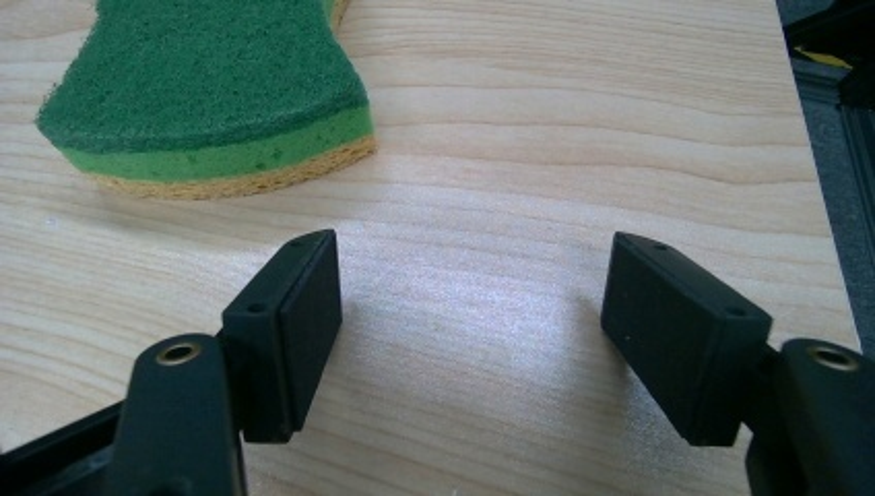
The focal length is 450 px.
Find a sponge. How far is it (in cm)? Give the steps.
Position in the image: (205, 106)
Endpoints: (48, 99), (366, 99)
Size in the image = 366 - 48 = 318 px
Actual size: about 7.3 cm
Distance from the camera = focal length * actual size / size in the image = 450 * 7.3 / 318 = 10.3 cm
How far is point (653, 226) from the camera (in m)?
0.121
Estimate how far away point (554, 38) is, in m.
0.157
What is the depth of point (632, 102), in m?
0.143
